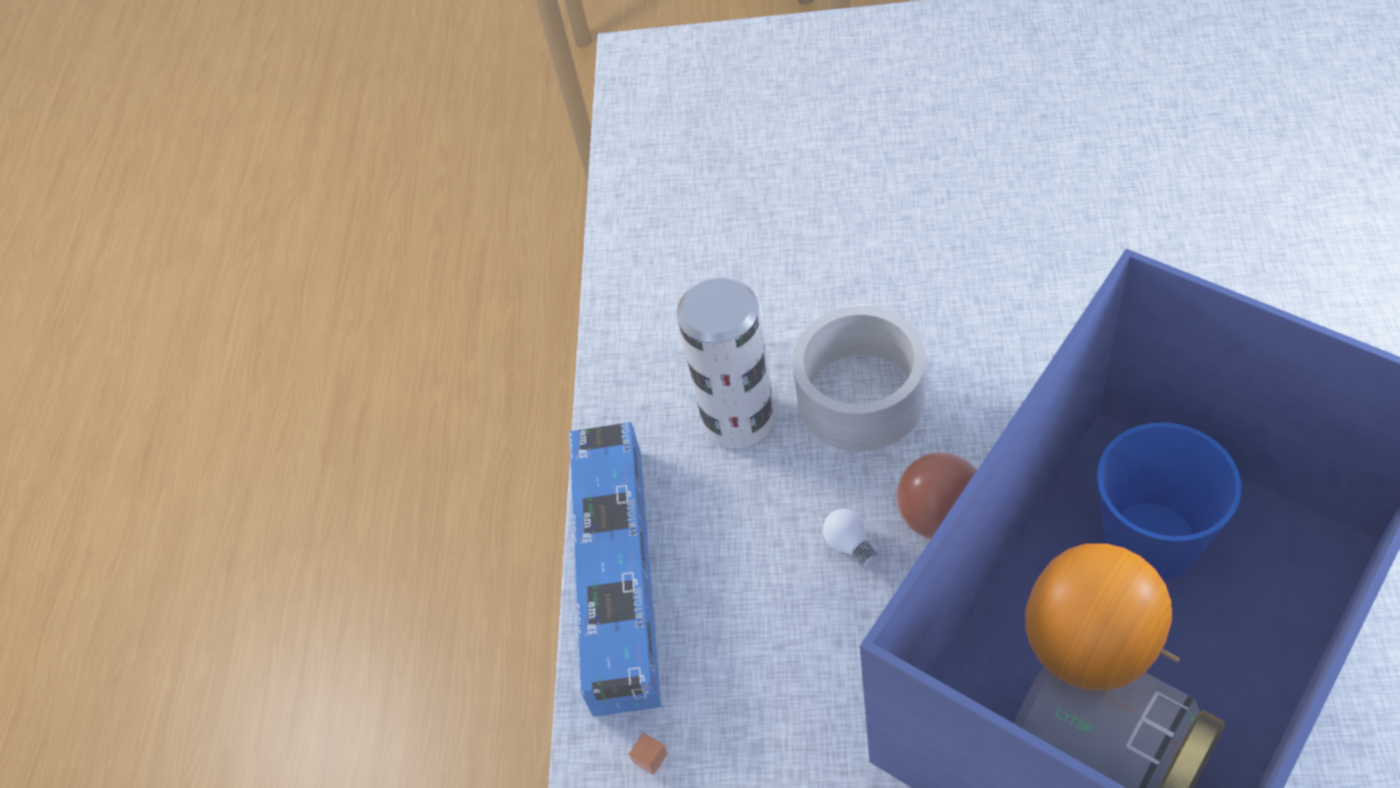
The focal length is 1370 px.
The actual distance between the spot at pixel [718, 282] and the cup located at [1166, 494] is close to 321 millimeters.
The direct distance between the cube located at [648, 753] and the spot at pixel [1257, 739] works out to 361 millimeters.
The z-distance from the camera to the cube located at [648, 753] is 833 millimeters.
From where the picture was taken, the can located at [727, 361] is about 878 millimeters away.
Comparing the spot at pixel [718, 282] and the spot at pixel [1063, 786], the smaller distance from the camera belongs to the spot at pixel [1063, 786].
